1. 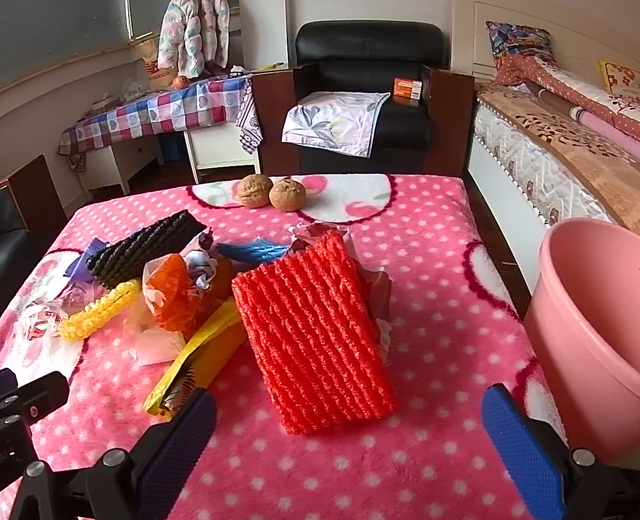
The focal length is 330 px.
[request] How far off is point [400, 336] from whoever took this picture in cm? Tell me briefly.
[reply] It's roughly 20.5 centimetres from the lens.
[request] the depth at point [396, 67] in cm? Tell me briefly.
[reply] Roughly 148.0 centimetres.
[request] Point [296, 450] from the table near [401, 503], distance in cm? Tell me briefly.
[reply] 6.1 centimetres or so.
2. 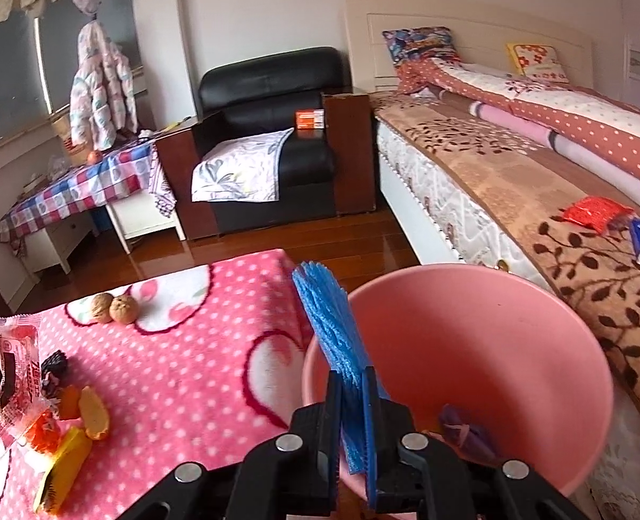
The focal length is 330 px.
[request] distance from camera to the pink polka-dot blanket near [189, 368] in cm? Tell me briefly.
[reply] I'd estimate 26.9 centimetres.
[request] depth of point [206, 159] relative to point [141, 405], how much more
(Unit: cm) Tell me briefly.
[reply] Close to 109.4 centimetres.
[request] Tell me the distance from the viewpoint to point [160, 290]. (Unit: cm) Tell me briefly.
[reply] Its depth is about 36.3 centimetres.
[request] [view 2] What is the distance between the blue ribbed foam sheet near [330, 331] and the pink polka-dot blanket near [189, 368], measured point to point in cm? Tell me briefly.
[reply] It comes to 20.0 centimetres.
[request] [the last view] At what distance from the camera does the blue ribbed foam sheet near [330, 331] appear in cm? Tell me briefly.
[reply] Looks like 12.9 centimetres.
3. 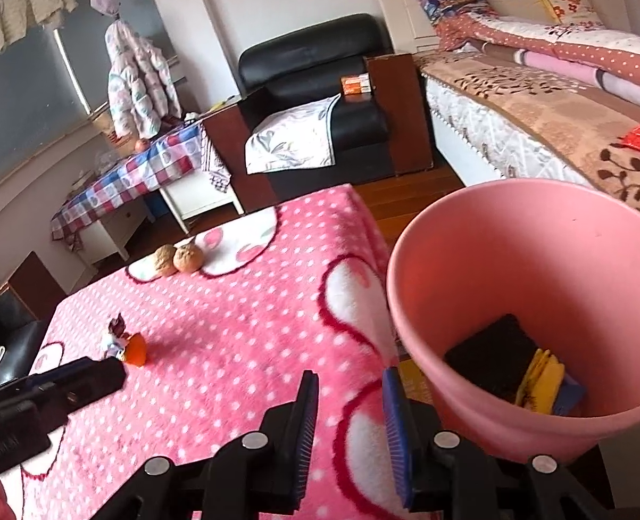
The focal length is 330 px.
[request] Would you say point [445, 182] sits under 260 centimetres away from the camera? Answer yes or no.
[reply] yes
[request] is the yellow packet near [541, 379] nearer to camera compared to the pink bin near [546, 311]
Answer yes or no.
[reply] yes
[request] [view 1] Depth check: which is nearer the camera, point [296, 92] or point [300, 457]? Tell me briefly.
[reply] Point [300, 457] is nearer.
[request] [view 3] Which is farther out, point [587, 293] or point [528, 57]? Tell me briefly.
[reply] Point [528, 57], I'd say.
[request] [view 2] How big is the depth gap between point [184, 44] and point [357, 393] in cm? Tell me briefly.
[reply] My estimate is 141.9 centimetres.
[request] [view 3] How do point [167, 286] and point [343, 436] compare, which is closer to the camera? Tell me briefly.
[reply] That's point [343, 436].
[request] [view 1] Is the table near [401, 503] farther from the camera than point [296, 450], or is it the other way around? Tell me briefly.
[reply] Point [296, 450], it's more distant.
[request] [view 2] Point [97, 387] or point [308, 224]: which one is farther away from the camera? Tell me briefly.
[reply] I think point [308, 224].
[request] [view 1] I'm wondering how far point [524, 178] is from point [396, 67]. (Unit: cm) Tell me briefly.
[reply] Approximately 105.8 centimetres.
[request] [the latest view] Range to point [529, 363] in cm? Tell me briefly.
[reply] 27.5 centimetres from the camera.
